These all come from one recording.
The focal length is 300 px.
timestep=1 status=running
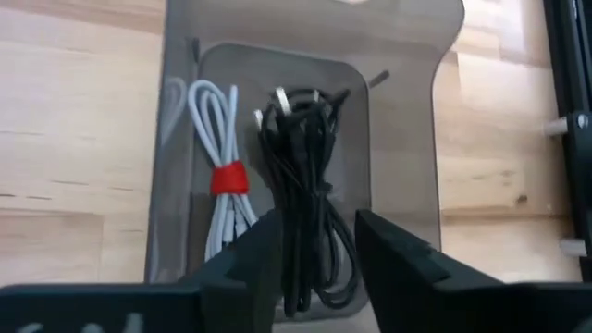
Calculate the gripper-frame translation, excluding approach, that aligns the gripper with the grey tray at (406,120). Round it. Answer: Roughly 7 cm to the right and 1 cm up.
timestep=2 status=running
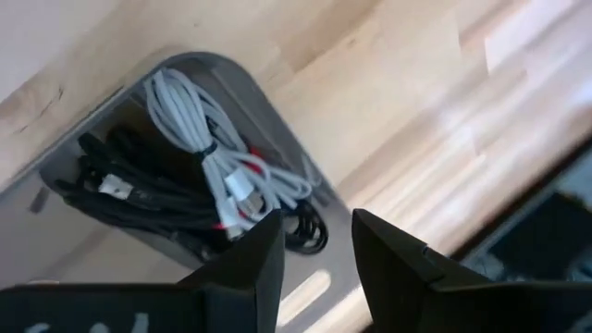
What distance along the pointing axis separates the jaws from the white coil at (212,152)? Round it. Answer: 7 cm more.
